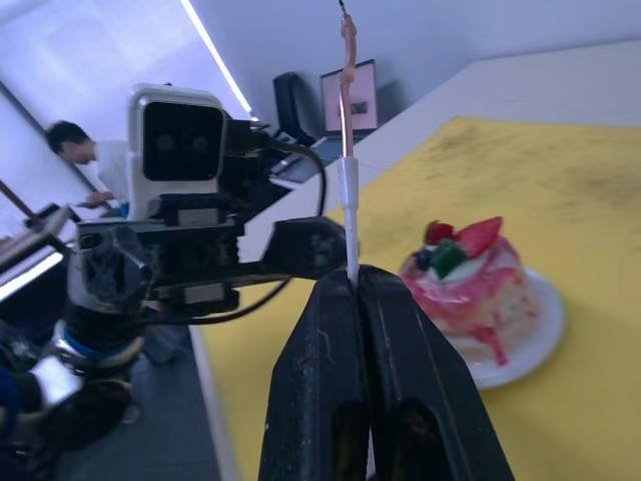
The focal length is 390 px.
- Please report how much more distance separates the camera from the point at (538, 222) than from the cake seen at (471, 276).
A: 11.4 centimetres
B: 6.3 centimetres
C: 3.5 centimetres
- A
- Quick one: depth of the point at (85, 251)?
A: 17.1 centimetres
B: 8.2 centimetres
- A
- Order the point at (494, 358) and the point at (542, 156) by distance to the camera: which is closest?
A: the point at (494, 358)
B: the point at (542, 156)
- A
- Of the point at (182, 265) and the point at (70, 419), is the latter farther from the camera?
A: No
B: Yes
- B
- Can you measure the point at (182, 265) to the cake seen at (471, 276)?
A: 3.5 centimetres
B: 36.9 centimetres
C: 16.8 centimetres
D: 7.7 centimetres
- C
